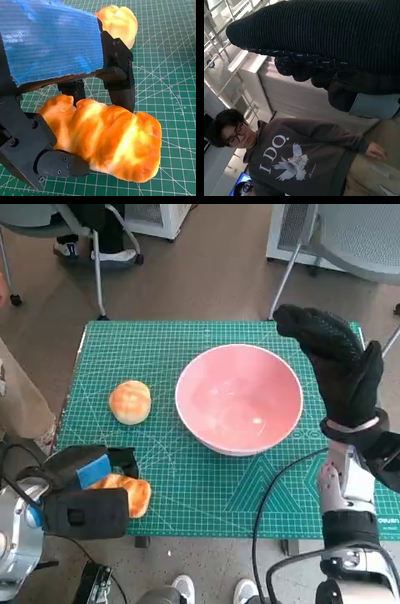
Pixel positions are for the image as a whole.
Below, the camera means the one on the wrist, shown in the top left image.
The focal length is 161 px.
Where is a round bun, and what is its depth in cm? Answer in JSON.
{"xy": [117, 23], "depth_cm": 20.5}
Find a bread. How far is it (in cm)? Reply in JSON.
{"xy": [112, 140], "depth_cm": 10.7}
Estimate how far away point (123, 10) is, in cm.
21.3
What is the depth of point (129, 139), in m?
0.109
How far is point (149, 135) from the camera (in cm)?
11.2
